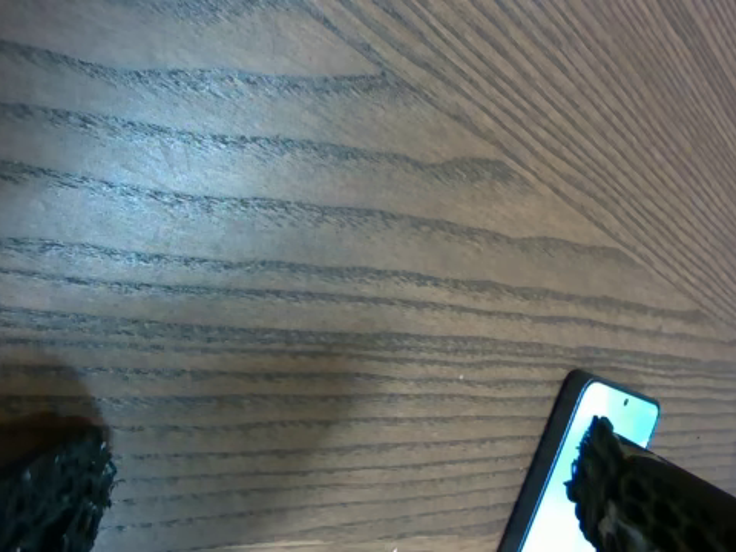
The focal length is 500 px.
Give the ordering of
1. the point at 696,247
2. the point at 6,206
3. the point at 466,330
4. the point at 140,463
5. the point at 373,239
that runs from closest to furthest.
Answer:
the point at 6,206
the point at 140,463
the point at 373,239
the point at 466,330
the point at 696,247

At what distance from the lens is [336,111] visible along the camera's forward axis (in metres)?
0.11

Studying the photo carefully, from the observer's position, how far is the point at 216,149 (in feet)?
0.32

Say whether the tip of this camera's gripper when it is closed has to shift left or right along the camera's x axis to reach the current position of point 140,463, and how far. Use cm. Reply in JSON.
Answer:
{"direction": "left", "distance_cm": 4.3}

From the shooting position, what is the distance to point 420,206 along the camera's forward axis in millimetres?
132

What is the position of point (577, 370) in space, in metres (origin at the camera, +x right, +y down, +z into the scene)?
(0.081, 0.037, 0.196)

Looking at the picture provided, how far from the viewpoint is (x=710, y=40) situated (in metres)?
0.21

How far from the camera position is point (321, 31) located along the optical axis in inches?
4.14

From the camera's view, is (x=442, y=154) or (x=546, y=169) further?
(x=546, y=169)

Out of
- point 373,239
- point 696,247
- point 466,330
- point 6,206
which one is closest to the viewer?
point 6,206

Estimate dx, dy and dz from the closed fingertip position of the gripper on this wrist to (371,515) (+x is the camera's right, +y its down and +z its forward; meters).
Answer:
(0.006, 0.036, 0.051)

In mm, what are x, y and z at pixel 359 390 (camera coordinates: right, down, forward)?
(-2, 30, 133)

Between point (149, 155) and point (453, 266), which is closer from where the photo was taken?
point (149, 155)

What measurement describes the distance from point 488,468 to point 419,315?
0.240 feet

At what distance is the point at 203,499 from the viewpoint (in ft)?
0.37

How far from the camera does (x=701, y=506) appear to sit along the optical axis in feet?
0.22

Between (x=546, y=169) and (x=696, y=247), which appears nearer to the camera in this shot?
(x=546, y=169)

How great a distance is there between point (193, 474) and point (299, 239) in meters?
0.06

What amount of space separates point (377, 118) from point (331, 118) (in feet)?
0.04

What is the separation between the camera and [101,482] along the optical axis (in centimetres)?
9.2

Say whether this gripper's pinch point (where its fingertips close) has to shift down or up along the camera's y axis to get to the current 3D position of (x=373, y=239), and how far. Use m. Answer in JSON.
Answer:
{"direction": "up", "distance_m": 0.043}

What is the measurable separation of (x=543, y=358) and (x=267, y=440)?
0.11 metres

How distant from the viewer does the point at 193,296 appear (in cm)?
10.1

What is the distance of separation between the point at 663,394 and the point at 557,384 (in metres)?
0.10

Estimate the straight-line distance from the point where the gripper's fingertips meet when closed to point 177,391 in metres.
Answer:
0.04

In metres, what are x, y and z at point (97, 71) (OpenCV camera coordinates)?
(-0.046, -0.035, 0.082)
